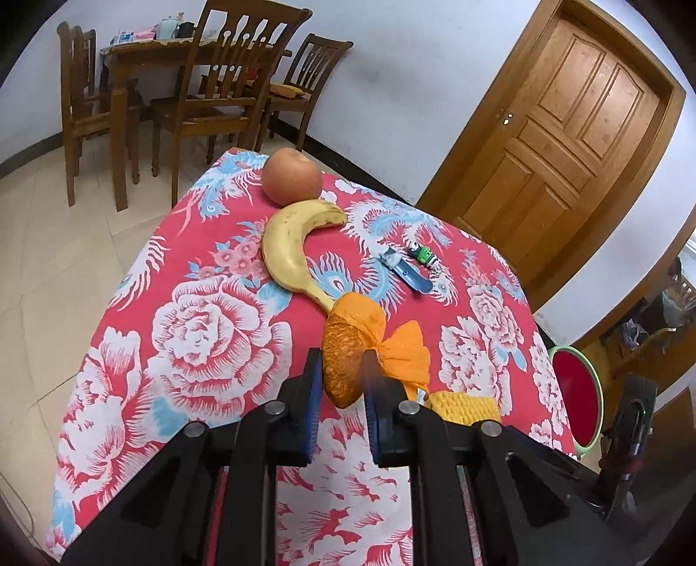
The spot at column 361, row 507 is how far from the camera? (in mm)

134 millimetres

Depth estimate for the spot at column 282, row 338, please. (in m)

0.199 metres

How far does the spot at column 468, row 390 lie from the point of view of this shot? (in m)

0.236 metres

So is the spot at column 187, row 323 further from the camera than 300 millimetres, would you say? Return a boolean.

false

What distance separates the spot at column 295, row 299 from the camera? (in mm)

227 millimetres

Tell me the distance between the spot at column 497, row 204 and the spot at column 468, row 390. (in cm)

154.9 centimetres

